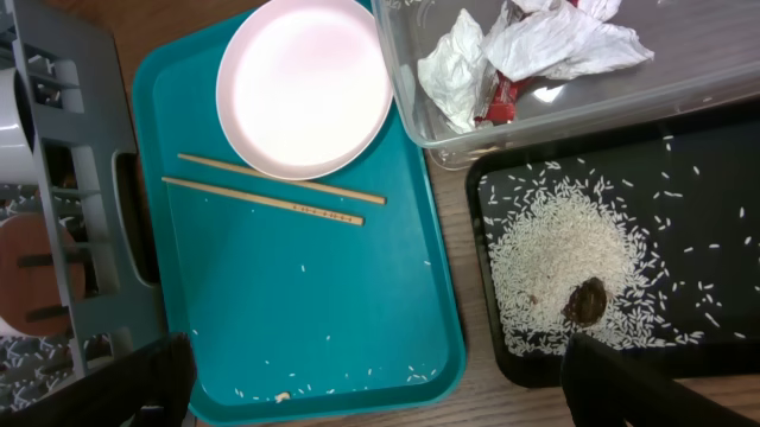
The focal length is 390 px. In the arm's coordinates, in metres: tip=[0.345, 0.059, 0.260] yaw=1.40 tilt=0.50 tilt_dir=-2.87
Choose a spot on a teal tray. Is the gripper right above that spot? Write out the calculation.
Teal tray: at (310, 301)
Spot straight below the gripper: (443, 258)
Offset right in the image ≈ -0.133 m
Offset up in the image ≈ -0.049 m
Image right, in the arm's axes = (cos(yaw), sin(yaw)) = (cos(1.40), sin(1.40)) = (0.170, 0.985)
Image up, in the arm's axes = (-sin(yaw), cos(yaw)) = (-0.985, 0.170)
Move = offset right · image right + offset up · image up = -0.133 · (0.170, 0.985) + (-0.049) · (-0.985, 0.170) = (0.026, -0.139) m
New position = tip + move = (0.345, 0.059) + (0.026, -0.139) = (0.371, -0.080) m
Length of the move = √(0.026² + (-0.139)²) = 0.141 m
Lined up (within 0.02 m)? 0.141 ≥ 0.02, so no
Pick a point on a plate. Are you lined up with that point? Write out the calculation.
Plate: at (304, 95)
Spot straight below the gripper: (443, 258)
Offset right in the image ≈ -0.140 m
Offset up in the image ≈ 0.160 m
Image right, in the arm's axes = (cos(yaw), sin(yaw)) = (cos(1.40), sin(1.40)) = (0.170, 0.985)
Image up, in the arm's axes = (-sin(yaw), cos(yaw)) = (-0.985, 0.170)
Move = offset right · image right + offset up · image up = -0.140 · (0.170, 0.985) + 0.160 · (-0.985, 0.170) = (-0.181, -0.111) m
New position = tip + move = (0.345, 0.059) + (-0.181, -0.111) = (0.164, -0.052) m
Length of the move = √((-0.181)² + (-0.111)²) = 0.212 m
Lined up (within 0.02 m)? 0.212 ≥ 0.02, so no
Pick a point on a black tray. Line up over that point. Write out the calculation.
Black tray: at (716, 134)
Spot straight below the gripper: (443, 258)
Offset right in the image ≈ 0.212 m
Offset up in the image ≈ 0.101 m
Image right, in the arm's axes = (cos(yaw), sin(yaw)) = (cos(1.40), sin(1.40)) = (0.170, 0.985)
Image up, in the arm's axes = (-sin(yaw), cos(yaw)) = (-0.985, 0.170)
Move = offset right · image right + offset up · image up = 0.212 · (0.170, 0.985) + 0.101 · (-0.985, 0.170) = (-0.063, 0.226) m
New position = tip + move = (0.345, 0.059) + (-0.063, 0.226) = (0.282, 0.285) m
Length of the move = √((-0.063)² + 0.226²) = 0.235 m
Lined up before the move (within 0.02 m)? 0.235 ≥ 0.02, so no
